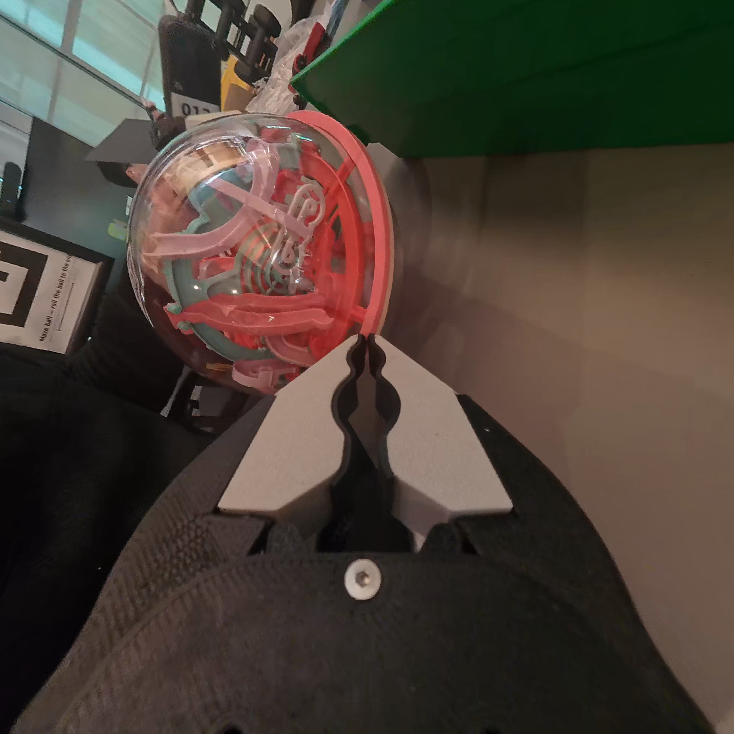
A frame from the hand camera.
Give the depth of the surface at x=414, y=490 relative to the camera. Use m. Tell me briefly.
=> The camera sees the surface at x=414, y=490 at a depth of 0.07 m.
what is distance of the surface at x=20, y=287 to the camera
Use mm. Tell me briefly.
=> The camera sees the surface at x=20, y=287 at a depth of 547 mm.
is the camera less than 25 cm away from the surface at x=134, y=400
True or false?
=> False
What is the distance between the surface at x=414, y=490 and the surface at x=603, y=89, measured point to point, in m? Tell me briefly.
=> The Euclidean distance from the surface at x=414, y=490 to the surface at x=603, y=89 measures 0.15 m.
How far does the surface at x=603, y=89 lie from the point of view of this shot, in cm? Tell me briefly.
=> The distance from the camera to the surface at x=603, y=89 is 11 cm.
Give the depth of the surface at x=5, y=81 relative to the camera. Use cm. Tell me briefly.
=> From where the picture was taken, the surface at x=5, y=81 is about 320 cm away.
